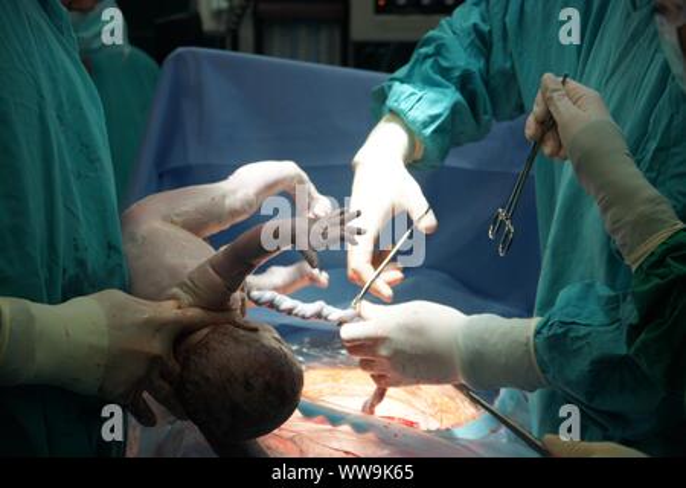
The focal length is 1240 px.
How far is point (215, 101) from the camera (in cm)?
145.0
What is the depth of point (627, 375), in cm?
106.0
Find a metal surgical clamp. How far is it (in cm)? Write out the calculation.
Position in the image: (516, 195)
Edges: (499, 253), (566, 75)
Size in pixels = √((566 − 499)² + (253 − 75)²) = 190 px
Actual size ≈ 18.0 cm
Depth = focal length × actual size ÷ size in pixels = 1240 × 18.0 ÷ 190 = 117.5 cm
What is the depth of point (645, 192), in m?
1.017
